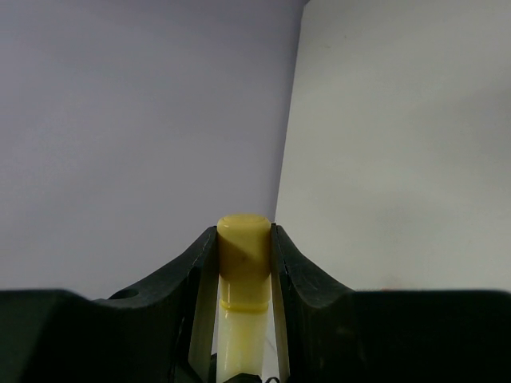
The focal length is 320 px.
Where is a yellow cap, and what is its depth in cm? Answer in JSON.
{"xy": [243, 233], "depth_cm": 13.1}
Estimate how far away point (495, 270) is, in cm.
24.0
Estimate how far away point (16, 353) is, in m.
0.030
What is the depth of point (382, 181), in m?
0.372
